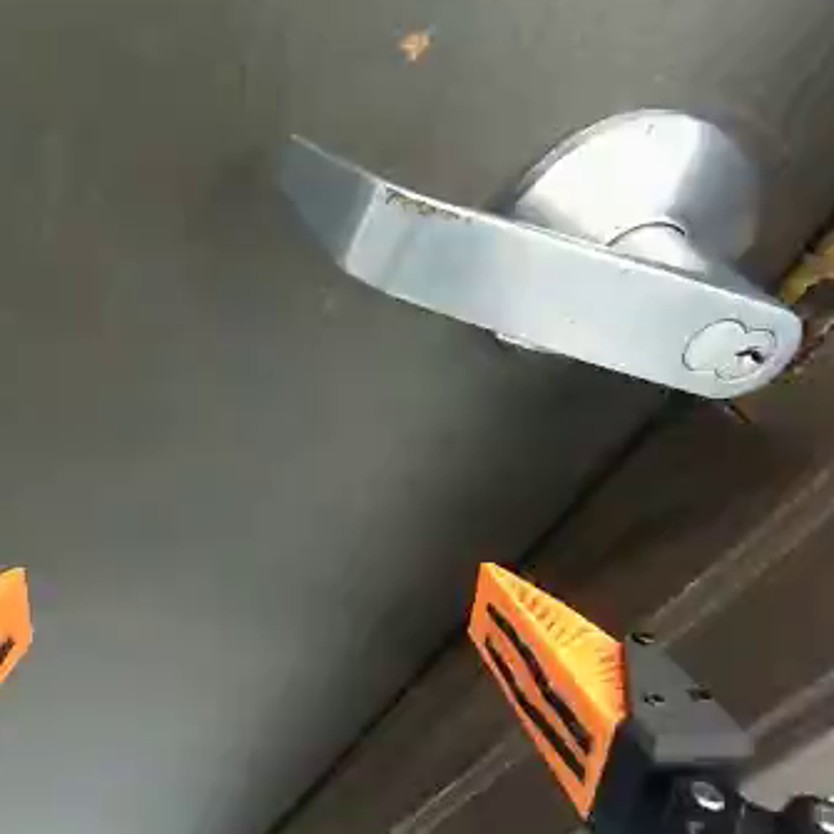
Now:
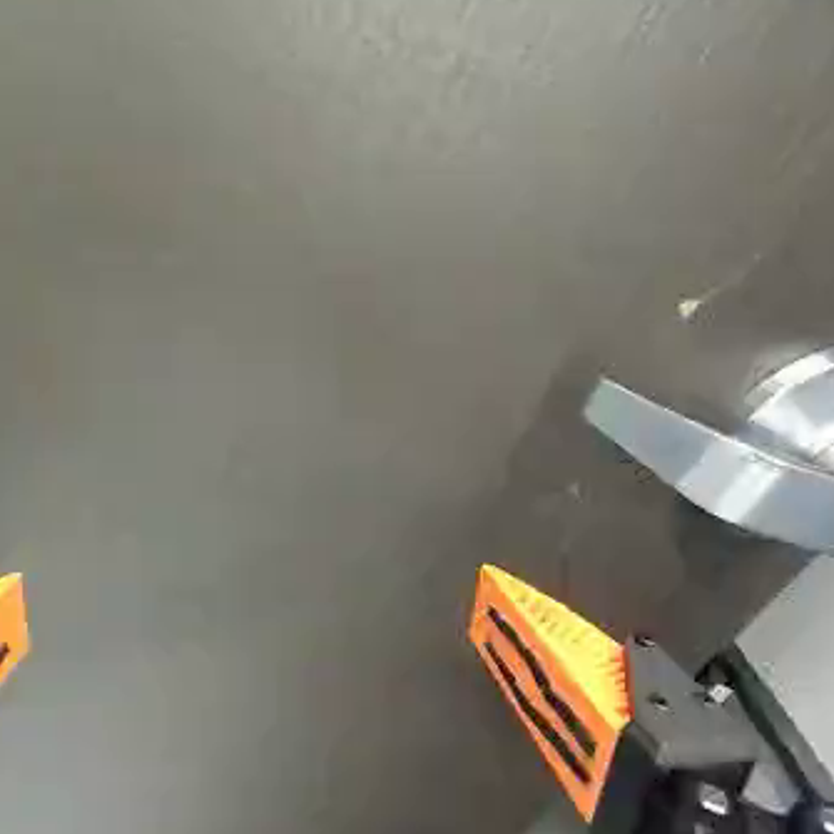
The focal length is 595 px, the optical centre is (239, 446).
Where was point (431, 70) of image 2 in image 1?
out of view
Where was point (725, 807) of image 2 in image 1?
on the gripper
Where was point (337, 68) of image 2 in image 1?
out of view
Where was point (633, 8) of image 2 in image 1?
out of view
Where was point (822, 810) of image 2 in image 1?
on the gripper
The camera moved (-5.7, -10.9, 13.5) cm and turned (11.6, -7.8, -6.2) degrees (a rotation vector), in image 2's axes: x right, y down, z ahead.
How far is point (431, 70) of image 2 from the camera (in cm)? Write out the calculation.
In image 1: out of view, so can't triangulate
Depth by eye ≈ 17.8 cm
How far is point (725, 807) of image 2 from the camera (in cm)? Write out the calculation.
In image 1: it moves with the camera, so can't triangulate
Depth by eye ≈ 10.1 cm
